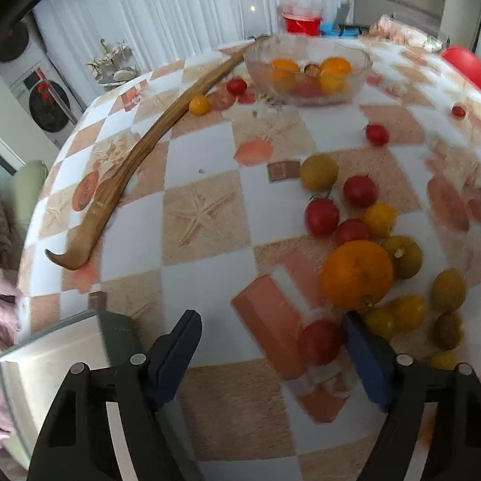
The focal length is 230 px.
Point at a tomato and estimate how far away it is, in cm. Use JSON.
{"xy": [322, 214], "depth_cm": 12.6}
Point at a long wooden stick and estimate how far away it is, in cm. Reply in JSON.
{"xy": [83, 242], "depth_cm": 15.2}
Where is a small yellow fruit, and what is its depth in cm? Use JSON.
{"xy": [379, 216], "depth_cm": 12.2}
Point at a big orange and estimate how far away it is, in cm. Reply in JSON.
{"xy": [356, 273], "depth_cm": 9.9}
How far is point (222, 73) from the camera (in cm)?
22.1
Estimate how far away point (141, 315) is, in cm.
13.2
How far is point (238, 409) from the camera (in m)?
0.108
